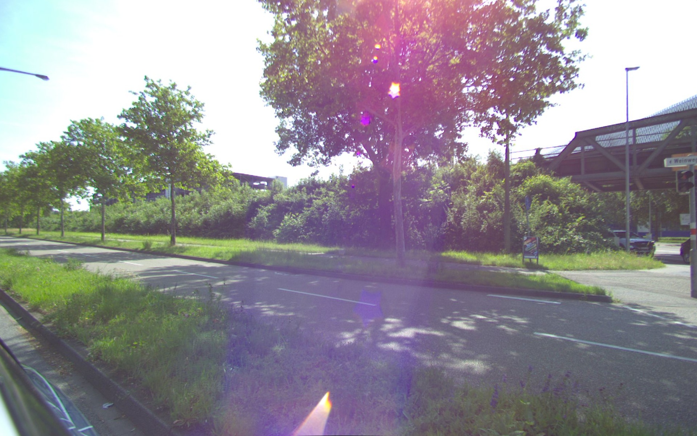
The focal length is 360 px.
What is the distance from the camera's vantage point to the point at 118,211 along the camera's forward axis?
256ft

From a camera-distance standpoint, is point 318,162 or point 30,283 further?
point 318,162

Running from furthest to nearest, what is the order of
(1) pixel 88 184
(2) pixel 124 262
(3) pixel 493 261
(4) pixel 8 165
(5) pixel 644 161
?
(4) pixel 8 165, (1) pixel 88 184, (5) pixel 644 161, (2) pixel 124 262, (3) pixel 493 261

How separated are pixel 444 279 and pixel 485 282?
110 cm

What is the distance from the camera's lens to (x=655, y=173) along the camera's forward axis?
75.5 ft

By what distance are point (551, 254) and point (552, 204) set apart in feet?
14.1

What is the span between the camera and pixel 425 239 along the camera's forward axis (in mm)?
23913

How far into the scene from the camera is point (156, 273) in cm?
1271

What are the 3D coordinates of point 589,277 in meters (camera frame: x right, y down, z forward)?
(8.12, 1.95, 11.97)

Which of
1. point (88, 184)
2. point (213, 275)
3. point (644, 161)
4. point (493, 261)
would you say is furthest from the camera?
point (88, 184)

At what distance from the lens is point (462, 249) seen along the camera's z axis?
21.7 meters

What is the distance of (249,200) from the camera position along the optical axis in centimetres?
4022

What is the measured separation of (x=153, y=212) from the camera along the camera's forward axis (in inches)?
2252

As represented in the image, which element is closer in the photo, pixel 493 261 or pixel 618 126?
pixel 493 261

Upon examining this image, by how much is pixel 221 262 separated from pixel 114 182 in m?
20.9

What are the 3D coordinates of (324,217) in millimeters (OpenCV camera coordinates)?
(-1556, 45, 30249)

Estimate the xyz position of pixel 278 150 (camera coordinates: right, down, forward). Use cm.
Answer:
(-469, -465, 2643)

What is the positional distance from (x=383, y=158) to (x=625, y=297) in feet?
60.5

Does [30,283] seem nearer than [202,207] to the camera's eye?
Yes

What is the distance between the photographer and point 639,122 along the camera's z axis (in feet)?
77.7

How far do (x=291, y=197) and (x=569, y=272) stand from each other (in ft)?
96.9

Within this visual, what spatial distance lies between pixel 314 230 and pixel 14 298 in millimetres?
26157

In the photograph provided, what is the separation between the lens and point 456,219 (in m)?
23.1
